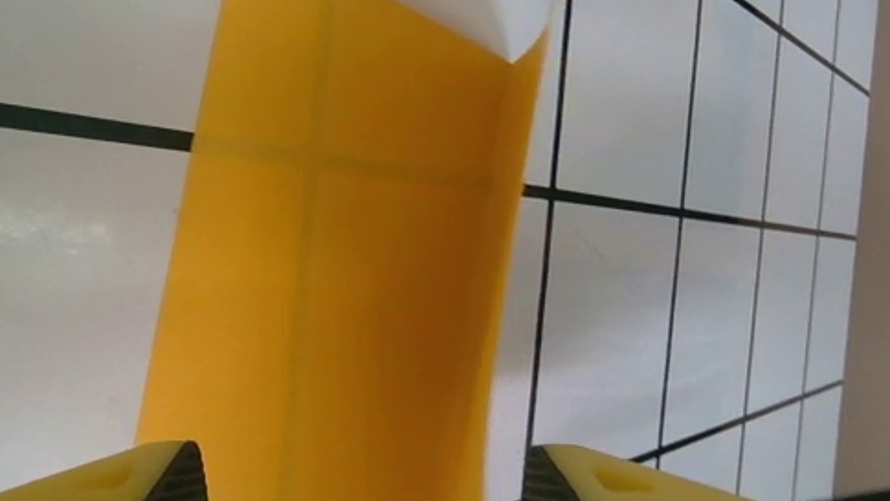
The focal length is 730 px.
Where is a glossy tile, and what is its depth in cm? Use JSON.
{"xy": [718, 254], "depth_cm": 33.1}
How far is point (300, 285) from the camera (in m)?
0.16
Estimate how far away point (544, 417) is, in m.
0.24
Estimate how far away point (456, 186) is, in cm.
19.9
